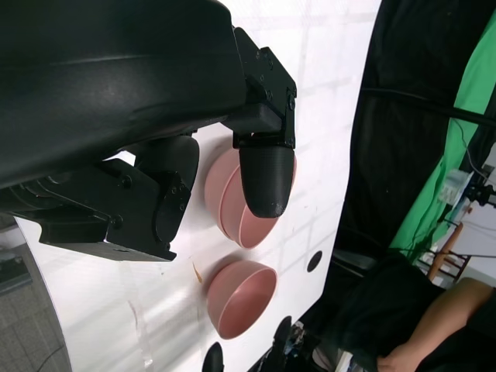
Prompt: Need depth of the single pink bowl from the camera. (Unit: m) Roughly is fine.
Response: I'd say 0.50 m.

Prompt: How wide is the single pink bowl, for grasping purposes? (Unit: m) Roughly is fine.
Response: Maybe 0.10 m.

